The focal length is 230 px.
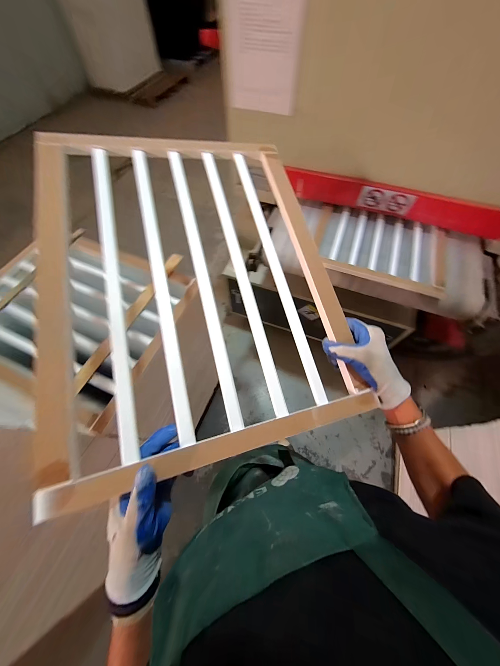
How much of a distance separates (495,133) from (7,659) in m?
2.058

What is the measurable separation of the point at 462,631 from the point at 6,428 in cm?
49.8

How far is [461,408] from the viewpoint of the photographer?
160.7cm

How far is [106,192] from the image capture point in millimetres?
406

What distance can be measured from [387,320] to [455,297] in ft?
1.353

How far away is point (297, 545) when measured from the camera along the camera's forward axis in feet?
0.743

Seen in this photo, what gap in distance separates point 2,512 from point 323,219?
1163mm

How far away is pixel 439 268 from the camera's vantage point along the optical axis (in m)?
0.815

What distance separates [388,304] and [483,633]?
1234 mm

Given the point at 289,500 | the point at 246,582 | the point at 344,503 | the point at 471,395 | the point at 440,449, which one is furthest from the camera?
the point at 471,395

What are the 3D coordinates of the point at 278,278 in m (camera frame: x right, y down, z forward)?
(0.053, -0.100, 0.420)

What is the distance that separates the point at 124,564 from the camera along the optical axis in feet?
0.882

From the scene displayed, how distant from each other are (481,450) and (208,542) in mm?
1029

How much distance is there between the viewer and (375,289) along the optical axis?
84.4cm

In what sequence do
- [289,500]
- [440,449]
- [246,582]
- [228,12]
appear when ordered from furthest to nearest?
[228,12], [440,449], [289,500], [246,582]

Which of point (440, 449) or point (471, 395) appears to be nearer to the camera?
point (440, 449)

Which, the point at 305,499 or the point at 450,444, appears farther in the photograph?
the point at 450,444

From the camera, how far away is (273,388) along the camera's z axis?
1.136 feet

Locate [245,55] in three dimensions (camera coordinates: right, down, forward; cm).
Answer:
(-1.3, -85.5, 70.4)

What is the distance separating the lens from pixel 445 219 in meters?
1.040

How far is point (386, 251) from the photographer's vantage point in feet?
2.825

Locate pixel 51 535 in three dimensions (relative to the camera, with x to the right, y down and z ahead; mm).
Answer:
(-424, 433, 489)

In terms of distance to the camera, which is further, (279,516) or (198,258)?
(198,258)
